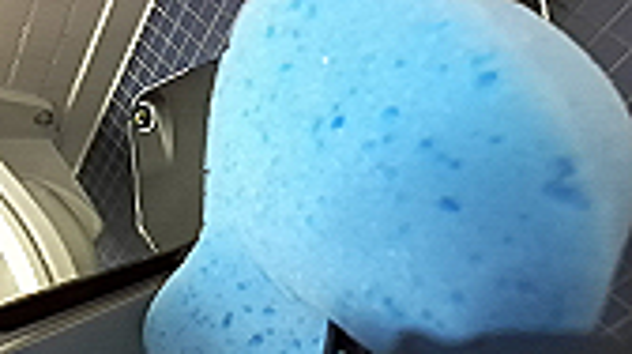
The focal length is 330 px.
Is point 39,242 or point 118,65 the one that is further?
point 118,65

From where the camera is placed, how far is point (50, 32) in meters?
0.847

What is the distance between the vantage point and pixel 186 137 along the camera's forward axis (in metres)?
0.561

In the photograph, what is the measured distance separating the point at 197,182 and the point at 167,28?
59.4 centimetres

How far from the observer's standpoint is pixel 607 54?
19.90 inches

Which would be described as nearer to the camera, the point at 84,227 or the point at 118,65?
the point at 84,227

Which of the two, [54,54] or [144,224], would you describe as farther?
[54,54]

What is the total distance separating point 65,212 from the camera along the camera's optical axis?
2.204 ft

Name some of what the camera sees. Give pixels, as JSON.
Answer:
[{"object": "sponge", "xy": [404, 171]}]

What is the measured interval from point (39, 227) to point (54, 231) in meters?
0.023

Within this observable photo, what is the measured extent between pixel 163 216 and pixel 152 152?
4.64 inches

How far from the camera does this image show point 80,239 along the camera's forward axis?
2.192ft

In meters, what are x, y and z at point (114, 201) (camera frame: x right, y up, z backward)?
(-0.587, -0.066, -1.000)

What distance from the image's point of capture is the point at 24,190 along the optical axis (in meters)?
0.617

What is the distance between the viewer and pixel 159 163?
58.8 centimetres

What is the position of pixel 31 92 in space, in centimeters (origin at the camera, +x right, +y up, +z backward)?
(-72.2, 23.0, -85.6)

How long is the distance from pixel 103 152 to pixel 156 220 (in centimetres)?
55.5

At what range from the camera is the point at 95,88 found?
96.9cm
